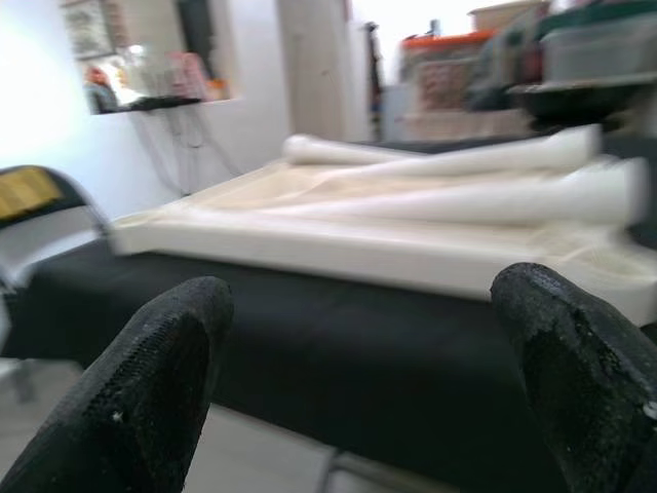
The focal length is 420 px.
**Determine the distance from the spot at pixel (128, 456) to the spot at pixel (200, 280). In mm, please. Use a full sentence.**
A string stretched from the spot at pixel (128, 456) to the spot at pixel (200, 280) would measure 42 millimeters.

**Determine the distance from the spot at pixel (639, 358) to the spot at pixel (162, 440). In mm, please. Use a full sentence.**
A string stretched from the spot at pixel (639, 358) to the spot at pixel (162, 440) would measure 74 millimeters.

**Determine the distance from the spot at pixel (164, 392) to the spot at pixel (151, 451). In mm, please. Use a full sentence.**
A string stretched from the spot at pixel (164, 392) to the spot at pixel (151, 451) would measure 8 millimeters.

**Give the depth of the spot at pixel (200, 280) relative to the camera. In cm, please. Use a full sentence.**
The camera sees the spot at pixel (200, 280) at a depth of 9.6 centimeters.

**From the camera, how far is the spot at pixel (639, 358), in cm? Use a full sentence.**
The spot at pixel (639, 358) sits 6.2 centimeters from the camera.

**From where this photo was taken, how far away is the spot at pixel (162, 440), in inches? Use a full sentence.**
From where the picture was taken, the spot at pixel (162, 440) is about 2.6 inches away.

